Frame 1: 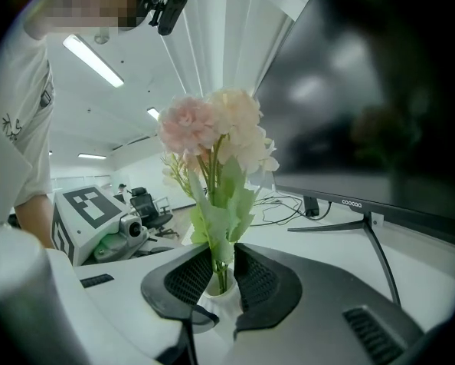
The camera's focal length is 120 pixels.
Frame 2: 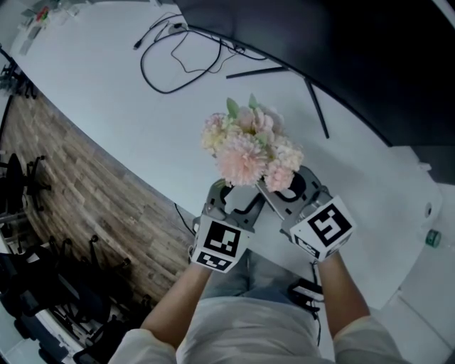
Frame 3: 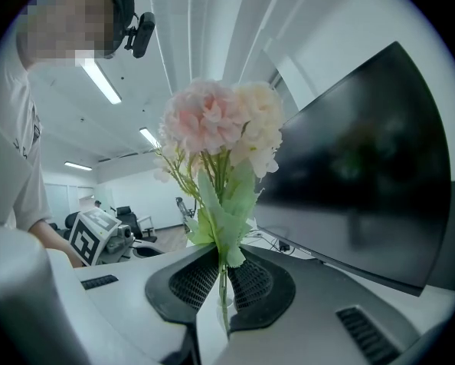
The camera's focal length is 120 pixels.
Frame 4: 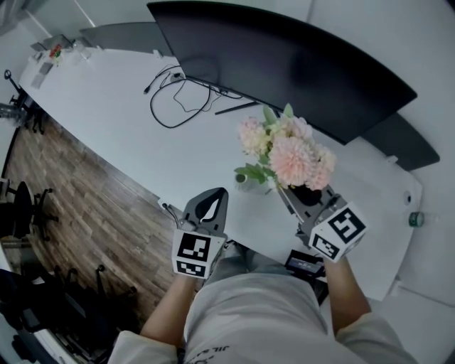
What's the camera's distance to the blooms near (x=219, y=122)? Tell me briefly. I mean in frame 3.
Roughly 3.4 in.
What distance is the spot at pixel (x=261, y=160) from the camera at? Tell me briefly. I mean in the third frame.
Looks like 4.0 in.
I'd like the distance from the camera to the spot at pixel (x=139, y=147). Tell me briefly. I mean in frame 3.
I'd estimate 140.8 in.
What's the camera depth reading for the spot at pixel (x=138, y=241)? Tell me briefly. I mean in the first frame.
Depth: 4.3 in.
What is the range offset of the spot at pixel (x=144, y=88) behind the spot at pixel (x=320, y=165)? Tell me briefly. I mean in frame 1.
Something like 63.4 in.
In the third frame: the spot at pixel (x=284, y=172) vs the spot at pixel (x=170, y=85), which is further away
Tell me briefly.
That's the spot at pixel (x=170, y=85).
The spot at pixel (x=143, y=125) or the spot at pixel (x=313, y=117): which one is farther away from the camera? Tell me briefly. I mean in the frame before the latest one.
The spot at pixel (x=143, y=125) is farther.
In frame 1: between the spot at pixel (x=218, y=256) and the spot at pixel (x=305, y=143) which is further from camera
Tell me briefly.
The spot at pixel (x=305, y=143) is further.
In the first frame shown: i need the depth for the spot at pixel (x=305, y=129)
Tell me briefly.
Approximately 8.8 in.
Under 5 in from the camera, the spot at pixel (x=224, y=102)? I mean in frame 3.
yes
